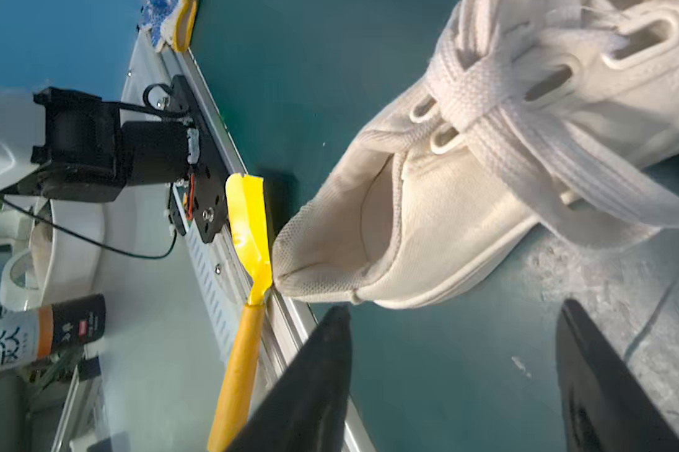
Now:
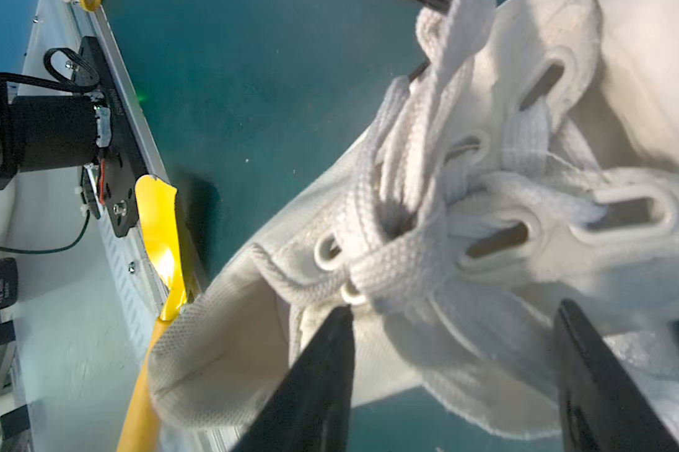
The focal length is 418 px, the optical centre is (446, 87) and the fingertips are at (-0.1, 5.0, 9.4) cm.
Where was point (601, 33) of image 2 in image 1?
out of view
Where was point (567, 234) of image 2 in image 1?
[602, 65]
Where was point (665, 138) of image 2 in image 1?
out of view
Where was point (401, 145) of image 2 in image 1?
[470, 10]
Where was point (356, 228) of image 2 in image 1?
[444, 72]
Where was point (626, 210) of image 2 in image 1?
[643, 39]
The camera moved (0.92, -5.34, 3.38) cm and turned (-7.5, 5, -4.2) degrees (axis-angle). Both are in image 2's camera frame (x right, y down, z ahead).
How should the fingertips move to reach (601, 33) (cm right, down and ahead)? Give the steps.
Match in image 1: out of view, so can't triangulate
Depth by eye ≈ 10.2 cm
Right of the camera = (x - centre x) · depth / focal length = (601 - 446) · 10.2 / 418 = 3.8 cm
Down from the camera = (y - centre y) · depth / focal length = (33 - 87) · 10.2 / 418 = -1.3 cm
Offset = (right, down, depth) - fingertips = (3.8, -1.3, 10.2) - (-0.1, 5.0, 9.4) = (3.9, -6.3, 0.8) cm
Between the fingers? no
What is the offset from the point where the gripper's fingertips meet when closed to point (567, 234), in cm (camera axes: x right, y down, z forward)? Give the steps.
Match in image 1: (602, 65)
Lens distortion: small
Corrected for the turn = (602, 65) rotated by (7.5, -5, 4.2) degrees = (567, 21)
Disparity in y = 21 - 234 = -213 px
Pixels from centre = 21 - 87 = -66 px
Depth = (focal length · move down - pixels from centre · move ahead) / disparity = (418 · (-5.34) - (-66) · 3.38) / (-213) = (-2232.12 - (-223.08)) / (-213) = -2009.04 / (-213) = 9.4 cm
Right of the camera ≈ 2.8 cm
Down from the camera ≈ 3.1 cm
Offset = (right, down, depth) - fingertips = (2.8, 3.1, 9.4) - (-0.1, 5.0, 9.4) = (2.9, -1.9, 0.0) cm
Between the fingers? maybe
